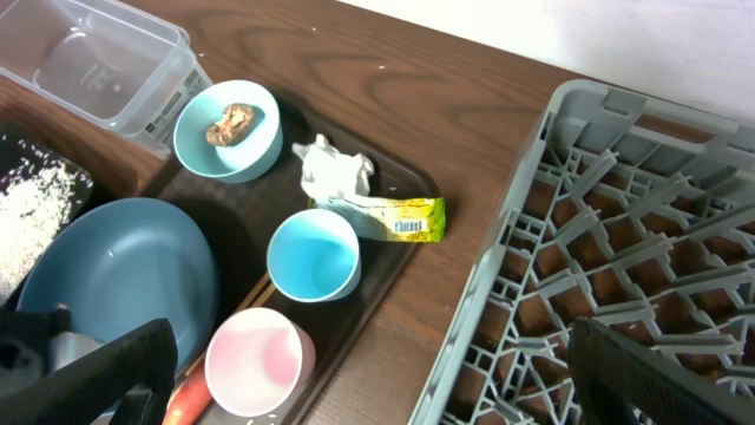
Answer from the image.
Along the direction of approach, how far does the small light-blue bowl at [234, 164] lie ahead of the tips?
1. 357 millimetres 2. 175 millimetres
1. 357 millimetres
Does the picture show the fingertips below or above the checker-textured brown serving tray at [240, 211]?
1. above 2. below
2. below
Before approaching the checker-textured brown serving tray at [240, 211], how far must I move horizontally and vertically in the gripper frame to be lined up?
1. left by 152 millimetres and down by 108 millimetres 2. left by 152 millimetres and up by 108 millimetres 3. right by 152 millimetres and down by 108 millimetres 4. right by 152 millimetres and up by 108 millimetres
1. left by 152 millimetres and down by 108 millimetres
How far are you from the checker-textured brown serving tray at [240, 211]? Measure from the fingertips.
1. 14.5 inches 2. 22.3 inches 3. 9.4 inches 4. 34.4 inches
1. 14.5 inches
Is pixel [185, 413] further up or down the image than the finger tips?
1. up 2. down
2. down
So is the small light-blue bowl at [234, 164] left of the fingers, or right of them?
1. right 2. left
2. left
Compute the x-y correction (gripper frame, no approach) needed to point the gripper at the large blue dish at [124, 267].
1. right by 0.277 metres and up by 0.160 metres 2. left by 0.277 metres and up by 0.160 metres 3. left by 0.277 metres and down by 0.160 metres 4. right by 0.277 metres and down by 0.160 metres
3. left by 0.277 metres and down by 0.160 metres
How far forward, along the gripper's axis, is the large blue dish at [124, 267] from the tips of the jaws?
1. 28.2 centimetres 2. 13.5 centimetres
1. 28.2 centimetres
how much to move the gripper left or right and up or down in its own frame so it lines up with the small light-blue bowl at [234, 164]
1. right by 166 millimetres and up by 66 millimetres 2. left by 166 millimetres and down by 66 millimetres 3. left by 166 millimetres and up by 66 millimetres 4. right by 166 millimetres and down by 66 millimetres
2. left by 166 millimetres and down by 66 millimetres
